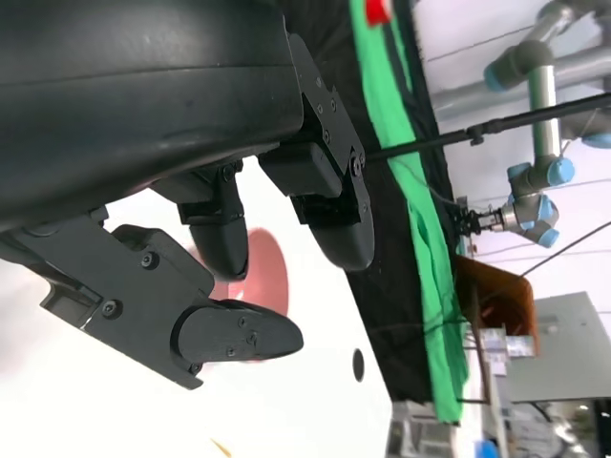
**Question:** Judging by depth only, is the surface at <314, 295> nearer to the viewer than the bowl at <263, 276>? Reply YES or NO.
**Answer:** NO.

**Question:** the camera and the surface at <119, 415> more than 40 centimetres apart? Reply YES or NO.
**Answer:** NO.

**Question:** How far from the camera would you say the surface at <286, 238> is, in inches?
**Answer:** About 21.1 inches.

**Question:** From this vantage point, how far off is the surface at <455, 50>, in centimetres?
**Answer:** About 156.1 centimetres.

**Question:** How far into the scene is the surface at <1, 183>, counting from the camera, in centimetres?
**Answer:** About 5.1 centimetres.

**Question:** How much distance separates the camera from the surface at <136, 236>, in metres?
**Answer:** About 0.089 metres.

